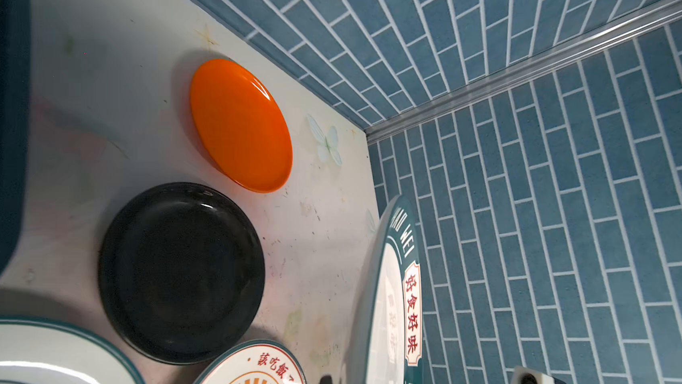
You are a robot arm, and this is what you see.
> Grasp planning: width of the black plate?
About 0.145 metres.
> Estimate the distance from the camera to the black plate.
About 0.245 metres.
